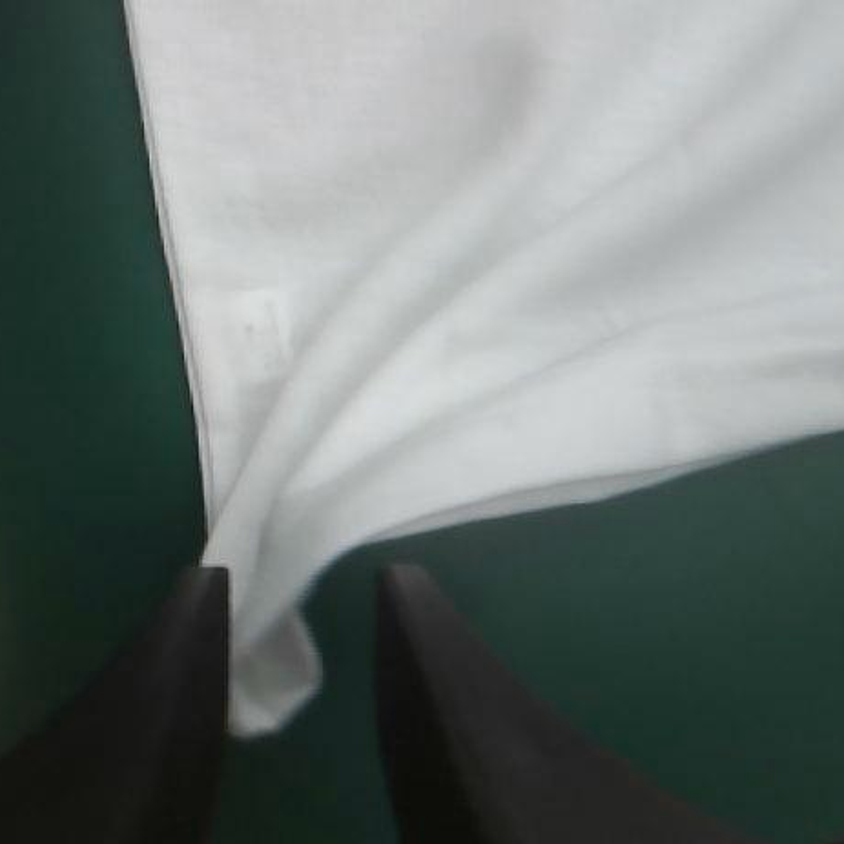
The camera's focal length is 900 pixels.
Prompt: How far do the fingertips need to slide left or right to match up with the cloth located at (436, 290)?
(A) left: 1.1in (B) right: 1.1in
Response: (B)

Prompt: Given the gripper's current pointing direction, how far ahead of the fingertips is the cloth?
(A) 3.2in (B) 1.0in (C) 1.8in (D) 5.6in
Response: (A)

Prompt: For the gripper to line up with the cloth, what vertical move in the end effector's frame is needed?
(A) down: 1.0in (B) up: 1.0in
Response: (B)

